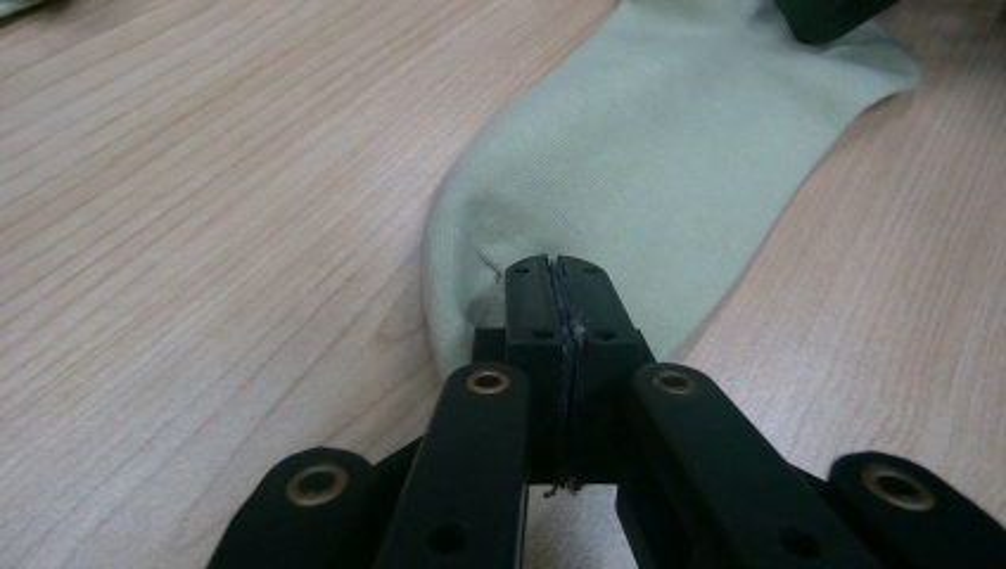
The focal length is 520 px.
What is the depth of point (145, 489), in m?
0.092
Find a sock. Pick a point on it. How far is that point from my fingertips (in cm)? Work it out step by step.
Where the fingertips would meet: at (547, 319), depth ≈ 11.4 cm
Sock: at (637, 169), depth ≈ 13.3 cm
Ahead = object depth - fingertip depth = 13.3 - 11.4 = 1.9 cm
Right of the fingertips ≈ 2.5 cm
Down from the fingertips ≈ -3.7 cm
Distance = √(ahead² + right² + down²) = √(1.9² + 2.5² + (-3.7)²) = 4.9 cm
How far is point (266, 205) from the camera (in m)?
0.121
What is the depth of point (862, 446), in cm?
11.0
